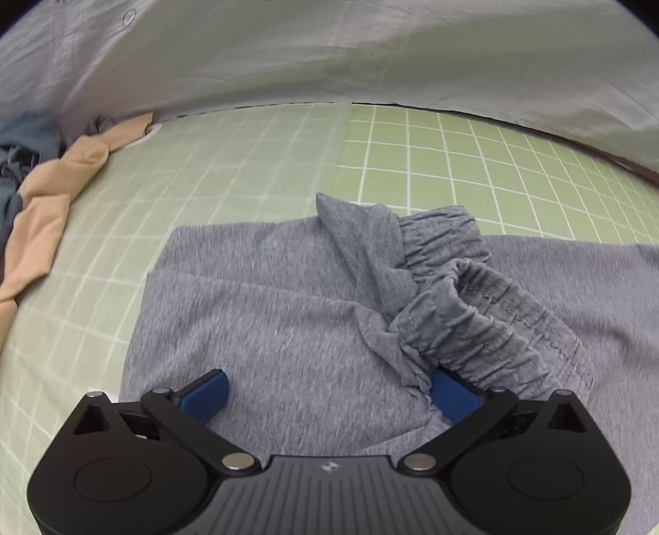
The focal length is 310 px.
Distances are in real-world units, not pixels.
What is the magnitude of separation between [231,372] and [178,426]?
7.9 cm

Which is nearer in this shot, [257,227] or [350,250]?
[350,250]

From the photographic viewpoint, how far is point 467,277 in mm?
128

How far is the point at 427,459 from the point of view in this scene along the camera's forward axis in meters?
0.062

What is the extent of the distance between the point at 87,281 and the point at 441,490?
0.983 ft

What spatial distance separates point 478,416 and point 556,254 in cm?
18.6

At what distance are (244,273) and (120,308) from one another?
11.4cm

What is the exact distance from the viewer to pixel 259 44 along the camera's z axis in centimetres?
27.0

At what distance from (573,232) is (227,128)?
1.293 feet

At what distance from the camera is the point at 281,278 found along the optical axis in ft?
0.588

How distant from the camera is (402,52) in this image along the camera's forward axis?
25.8 centimetres

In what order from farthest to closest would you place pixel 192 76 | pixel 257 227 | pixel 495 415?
pixel 192 76 > pixel 257 227 > pixel 495 415

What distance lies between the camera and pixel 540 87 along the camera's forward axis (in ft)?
0.783

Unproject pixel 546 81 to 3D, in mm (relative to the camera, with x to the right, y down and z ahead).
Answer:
(263, -264, 227)

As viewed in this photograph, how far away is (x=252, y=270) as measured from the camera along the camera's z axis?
0.183 meters

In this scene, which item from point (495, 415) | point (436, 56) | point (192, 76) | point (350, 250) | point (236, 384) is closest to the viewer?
point (495, 415)

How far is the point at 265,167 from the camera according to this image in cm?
26.7

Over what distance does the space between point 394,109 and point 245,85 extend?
19.8cm

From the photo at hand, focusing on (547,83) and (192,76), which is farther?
(192,76)

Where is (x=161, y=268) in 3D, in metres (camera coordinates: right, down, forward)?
(-0.111, -0.021, 0.183)

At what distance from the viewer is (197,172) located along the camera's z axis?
10.90 inches

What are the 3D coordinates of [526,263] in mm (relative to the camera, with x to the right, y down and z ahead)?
(142, -26, 187)

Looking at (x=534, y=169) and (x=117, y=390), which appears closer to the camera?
(x=117, y=390)
